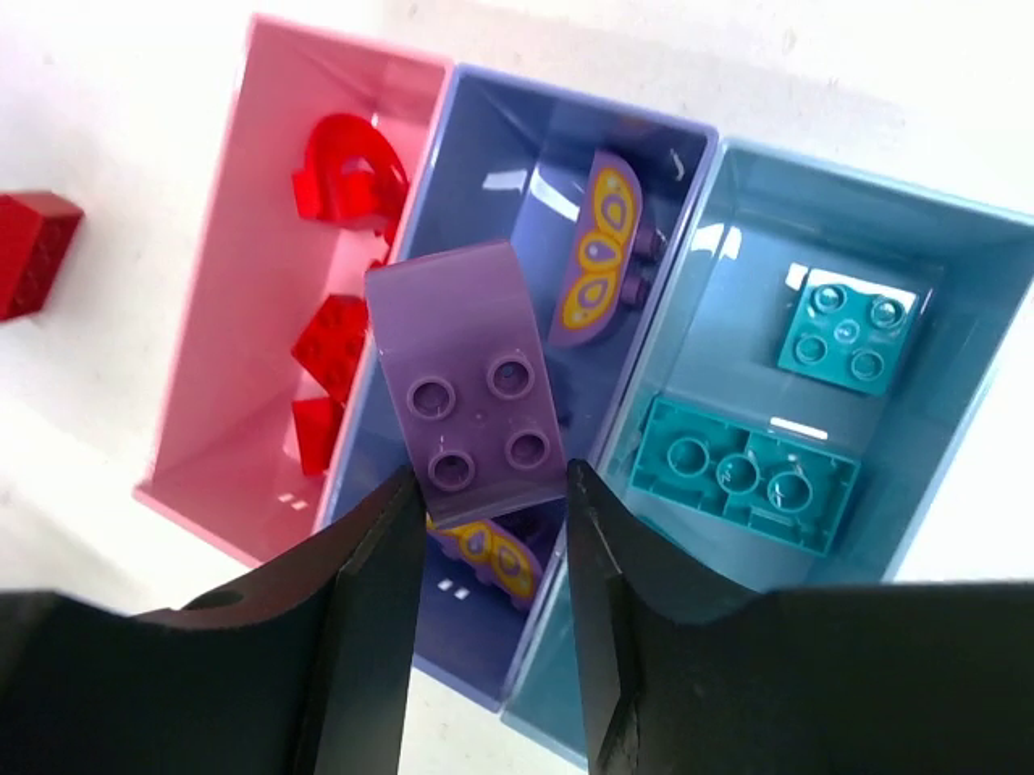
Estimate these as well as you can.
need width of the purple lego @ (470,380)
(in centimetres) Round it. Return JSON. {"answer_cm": 3}
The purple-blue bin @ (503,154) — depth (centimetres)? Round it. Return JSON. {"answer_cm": 21}
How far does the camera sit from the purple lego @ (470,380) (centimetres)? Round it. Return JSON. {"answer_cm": 12}
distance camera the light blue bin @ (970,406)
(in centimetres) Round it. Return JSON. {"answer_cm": 14}
